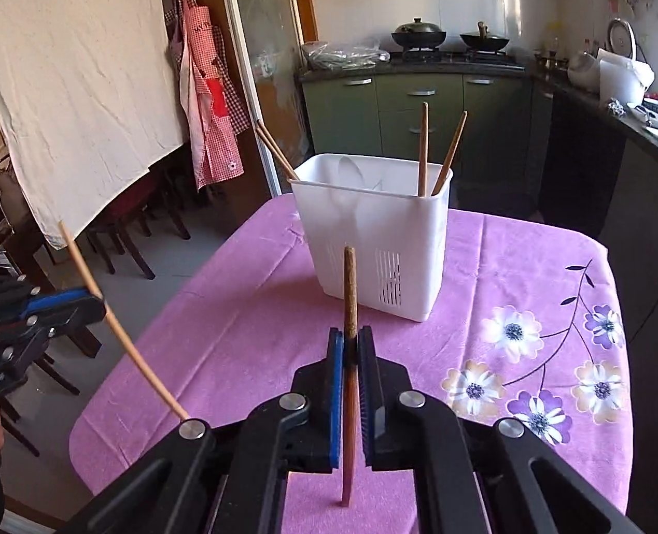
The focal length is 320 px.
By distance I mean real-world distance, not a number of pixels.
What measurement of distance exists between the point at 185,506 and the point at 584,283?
450 millimetres

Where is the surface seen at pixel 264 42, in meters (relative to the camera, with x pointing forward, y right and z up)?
(1.170, -0.309, 1.018)

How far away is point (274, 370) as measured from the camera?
32.1 centimetres

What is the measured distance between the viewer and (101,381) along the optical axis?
1.181m

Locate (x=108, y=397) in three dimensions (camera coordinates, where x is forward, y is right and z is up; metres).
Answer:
(0.313, -0.285, -0.167)

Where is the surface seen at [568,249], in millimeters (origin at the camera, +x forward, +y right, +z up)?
(366, 344, 24)

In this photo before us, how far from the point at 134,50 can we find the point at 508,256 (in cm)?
129.9

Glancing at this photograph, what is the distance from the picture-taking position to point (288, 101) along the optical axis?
147.8cm

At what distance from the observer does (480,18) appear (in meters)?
1.431

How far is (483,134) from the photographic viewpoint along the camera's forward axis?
152.8 cm

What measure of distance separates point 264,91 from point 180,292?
1129 mm

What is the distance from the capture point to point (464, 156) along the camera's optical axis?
165.5cm

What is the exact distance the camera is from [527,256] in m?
0.373

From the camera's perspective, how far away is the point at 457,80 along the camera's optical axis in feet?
4.474

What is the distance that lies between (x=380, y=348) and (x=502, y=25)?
227.5 cm

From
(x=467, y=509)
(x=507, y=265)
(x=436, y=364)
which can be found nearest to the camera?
(x=467, y=509)

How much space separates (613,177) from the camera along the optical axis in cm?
70.2

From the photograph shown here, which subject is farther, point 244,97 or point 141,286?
point 141,286

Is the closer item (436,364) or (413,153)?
(436,364)

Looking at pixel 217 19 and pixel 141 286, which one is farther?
pixel 141 286

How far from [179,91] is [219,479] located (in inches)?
56.49

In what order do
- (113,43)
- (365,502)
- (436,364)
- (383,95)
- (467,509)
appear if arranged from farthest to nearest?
(383,95), (113,43), (436,364), (365,502), (467,509)

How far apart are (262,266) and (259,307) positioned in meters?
0.080
